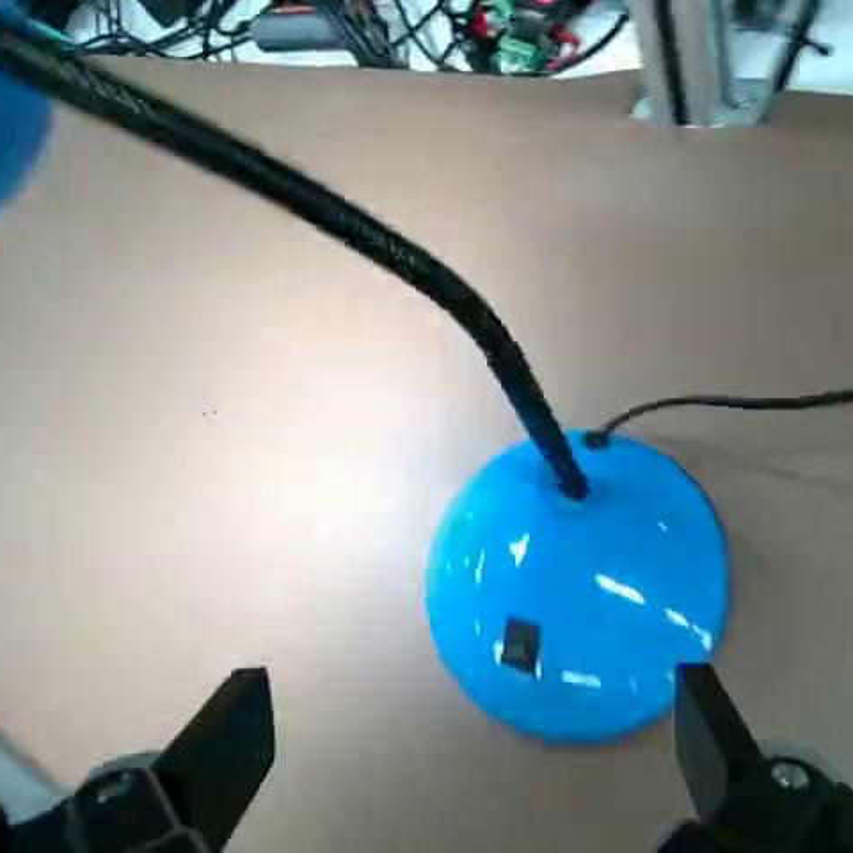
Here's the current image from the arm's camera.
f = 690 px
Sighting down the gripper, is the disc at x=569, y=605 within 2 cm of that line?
no
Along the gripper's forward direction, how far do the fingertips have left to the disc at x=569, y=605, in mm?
133
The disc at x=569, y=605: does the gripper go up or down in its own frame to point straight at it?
down
